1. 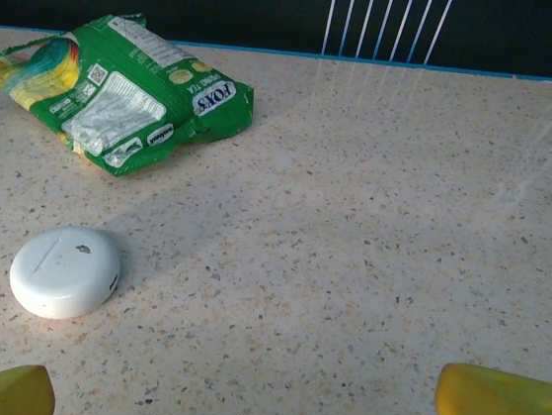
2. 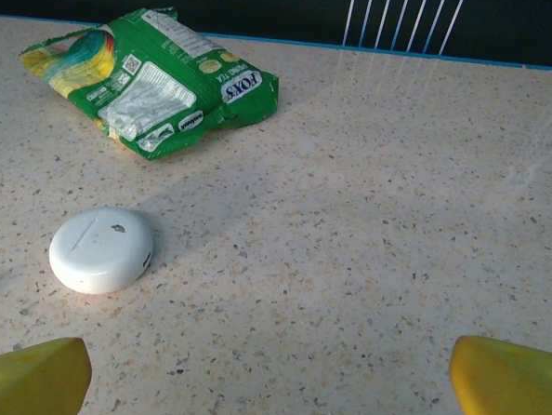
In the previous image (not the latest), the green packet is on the left.
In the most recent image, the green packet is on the left.
